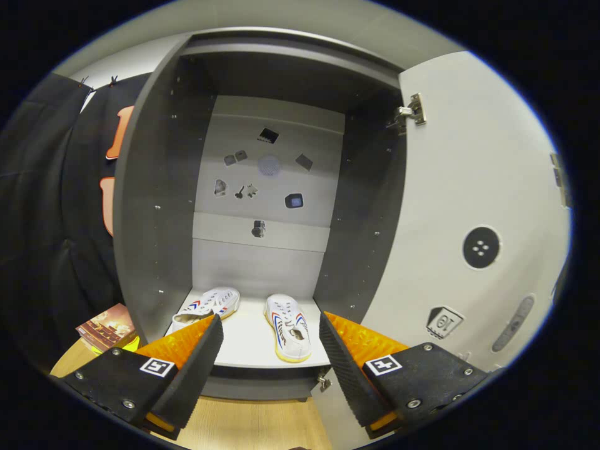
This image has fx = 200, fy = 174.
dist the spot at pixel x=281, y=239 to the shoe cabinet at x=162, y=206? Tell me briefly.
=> It's about 12 inches.
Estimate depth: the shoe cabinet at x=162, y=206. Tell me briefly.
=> That's 11 inches.
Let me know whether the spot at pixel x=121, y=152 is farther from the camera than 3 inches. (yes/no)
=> yes
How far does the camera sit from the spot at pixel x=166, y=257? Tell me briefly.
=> It's about 12 inches away.
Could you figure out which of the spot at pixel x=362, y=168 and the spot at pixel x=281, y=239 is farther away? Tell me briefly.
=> Probably the spot at pixel x=281, y=239.
